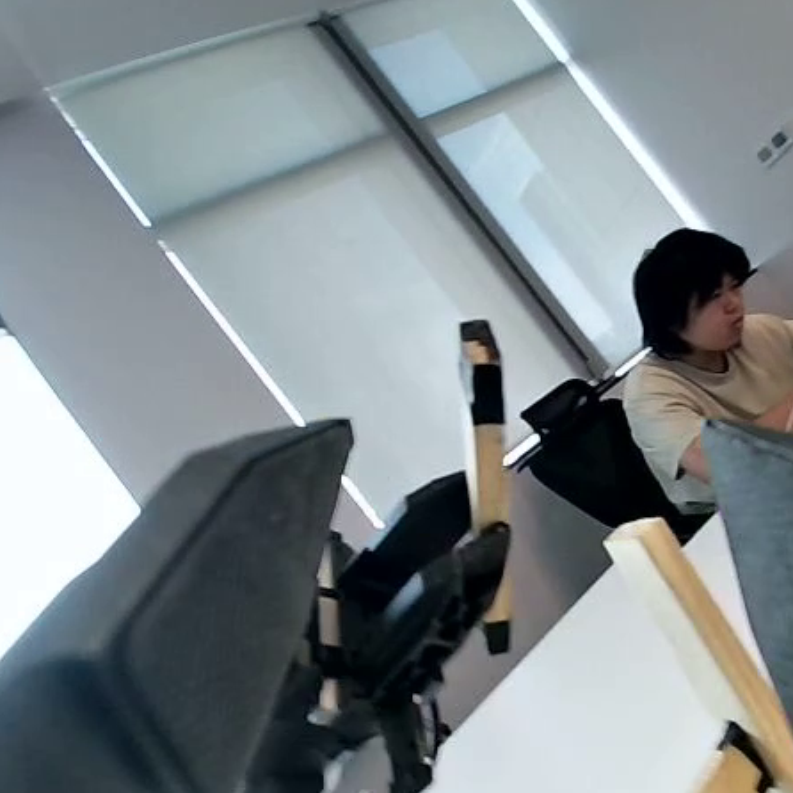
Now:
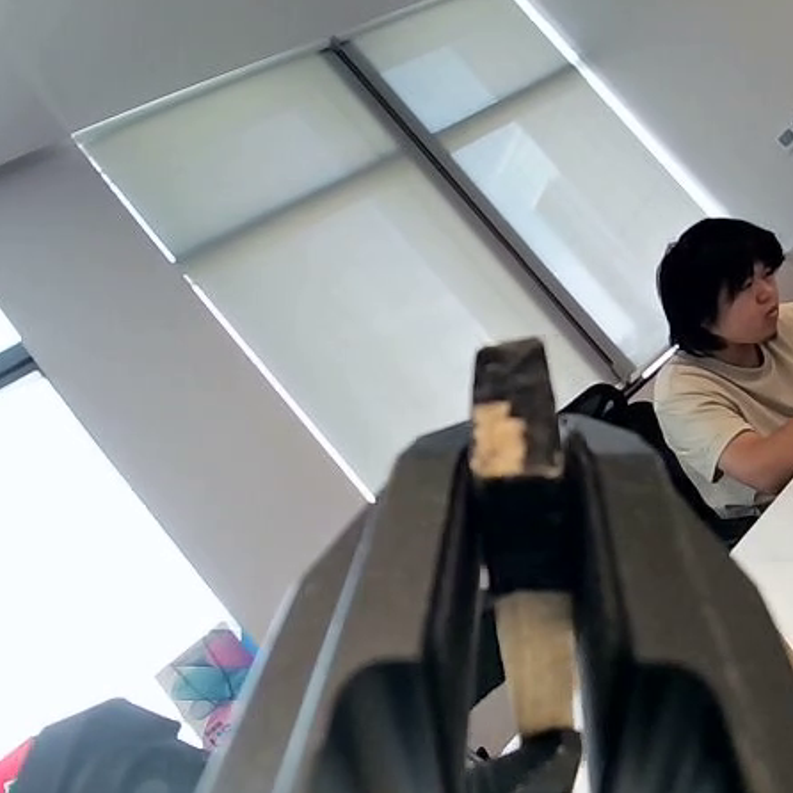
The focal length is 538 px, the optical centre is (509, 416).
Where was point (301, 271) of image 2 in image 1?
[279, 246]
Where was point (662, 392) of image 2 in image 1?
[632, 390]
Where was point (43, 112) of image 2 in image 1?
[21, 64]
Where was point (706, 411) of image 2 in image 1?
[672, 412]
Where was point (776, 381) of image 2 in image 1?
[739, 387]
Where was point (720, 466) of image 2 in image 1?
[683, 465]
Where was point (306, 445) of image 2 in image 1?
[277, 422]
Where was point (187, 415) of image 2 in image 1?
[156, 384]
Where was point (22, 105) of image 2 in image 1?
[0, 56]
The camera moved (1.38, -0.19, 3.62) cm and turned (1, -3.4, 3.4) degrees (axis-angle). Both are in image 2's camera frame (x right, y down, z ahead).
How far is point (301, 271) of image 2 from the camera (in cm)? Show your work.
Match in image 1: (279, 246)
Lens distortion: small
Corrected for the turn = (279, 246) rotated by (-1, 3.4, -3.4) degrees = (308, 273)
Disparity in x = 308 - 301 = 7 px, too small to triangulate
Estimated depth ~ 198.9 cm
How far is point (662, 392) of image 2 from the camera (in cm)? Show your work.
Match in image 1: (632, 390)
Lens distortion: small
Corrected for the turn = (632, 390) rotated by (-1, 3.4, -3.4) degrees = (664, 391)
Disparity in x = 664 - 662 = 2 px, too small to triangulate
Estimated depth ~ 112.7 cm
